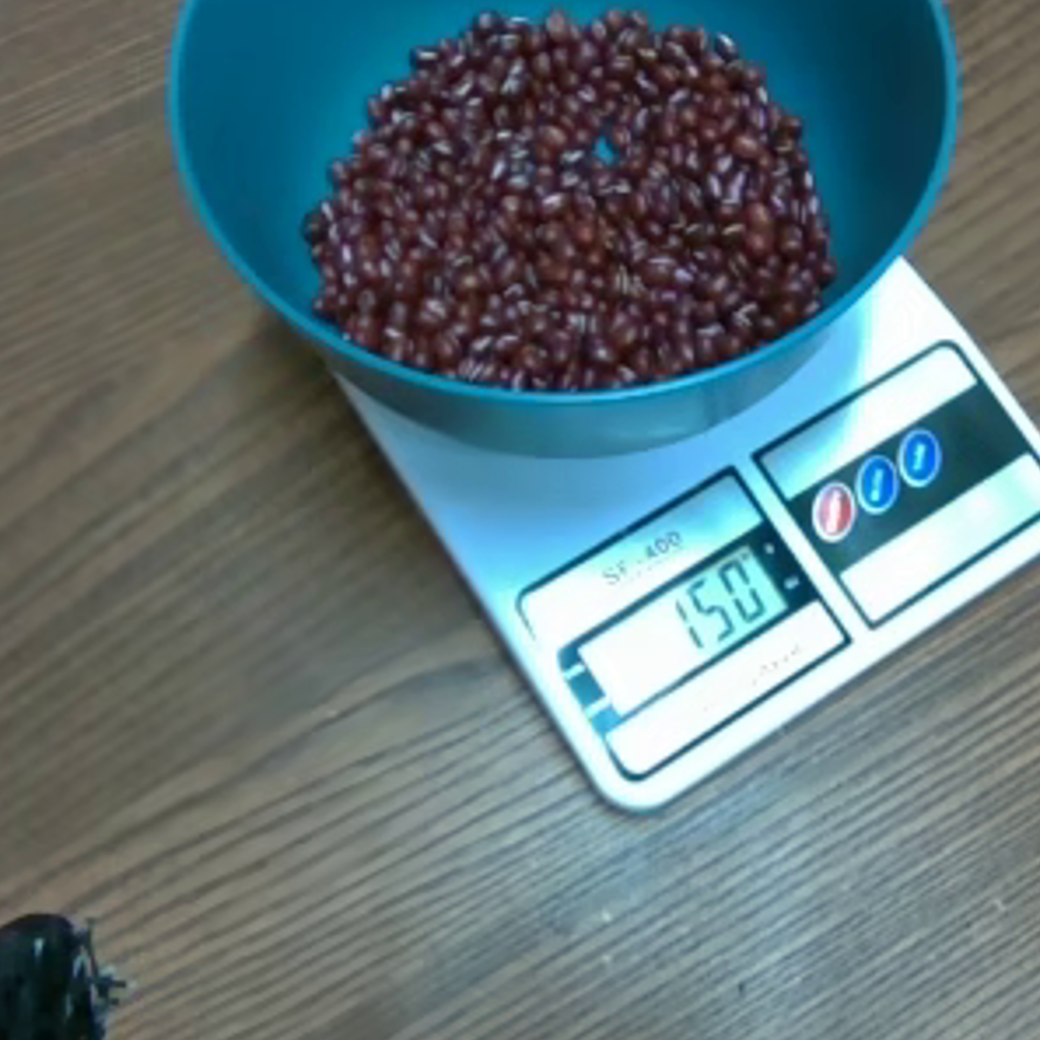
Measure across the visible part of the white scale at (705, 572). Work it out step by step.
Physical span ≈ 15.1 cm
Edges: (488, 612), (950, 315)
Span in the image = √((950 - 488)² + (612 - 315)²) = 549 px
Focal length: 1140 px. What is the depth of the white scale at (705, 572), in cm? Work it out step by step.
Depth = focal length · physical span / span in the image = 1140 · 15.1 / 549 = 31.4 cm
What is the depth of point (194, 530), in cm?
31.2
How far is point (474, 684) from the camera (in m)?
0.299
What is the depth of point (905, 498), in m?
0.301
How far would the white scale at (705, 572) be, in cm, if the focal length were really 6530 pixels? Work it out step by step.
Depth = focal length · physical span / span in the image = 6530 · 15.1 / 549 = 179.6 cm
